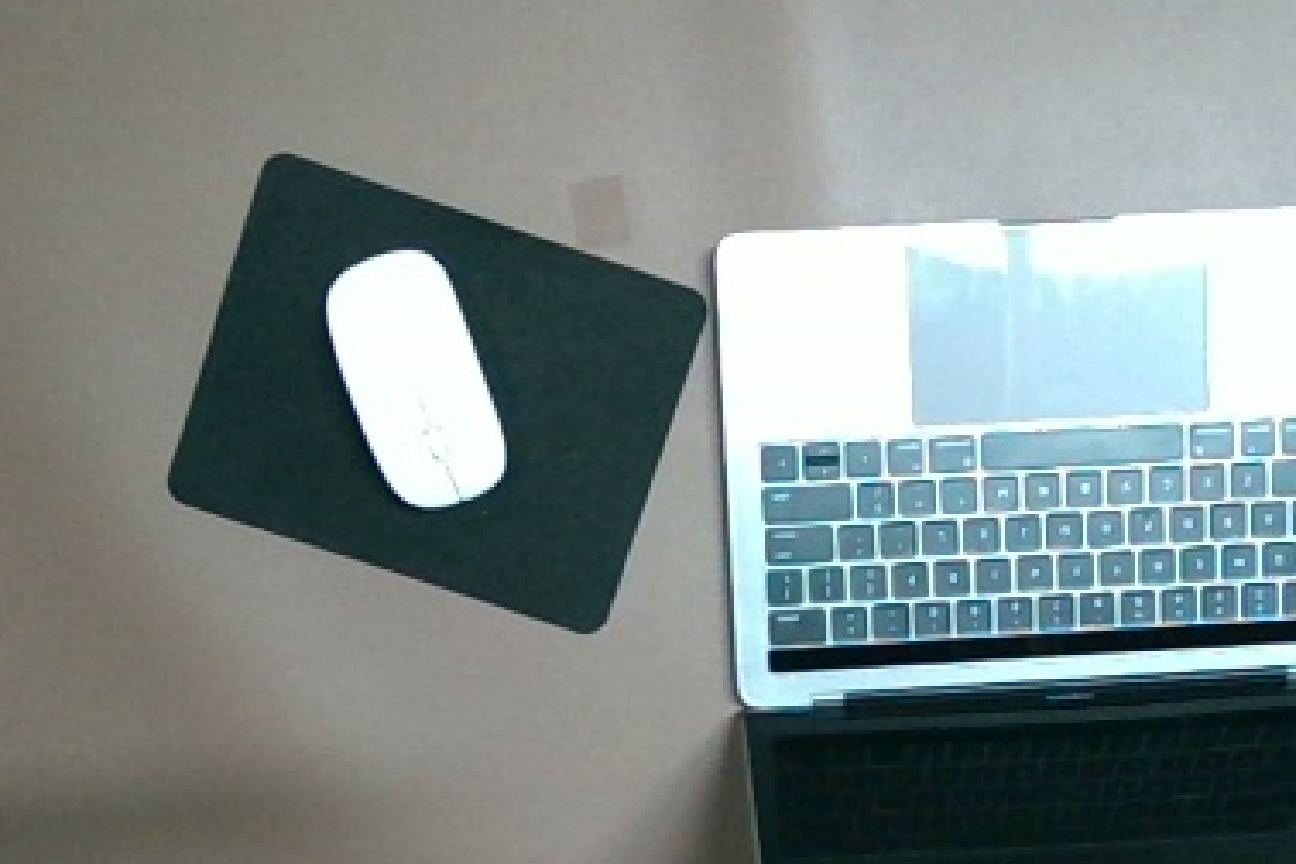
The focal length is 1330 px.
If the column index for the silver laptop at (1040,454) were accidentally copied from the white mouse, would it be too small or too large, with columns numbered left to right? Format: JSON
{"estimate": "too small"}

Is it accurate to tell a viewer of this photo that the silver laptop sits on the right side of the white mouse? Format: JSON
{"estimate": "yes"}

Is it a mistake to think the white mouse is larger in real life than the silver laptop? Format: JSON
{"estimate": "yes"}

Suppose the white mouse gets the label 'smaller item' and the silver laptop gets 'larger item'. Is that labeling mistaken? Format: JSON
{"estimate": "no"}

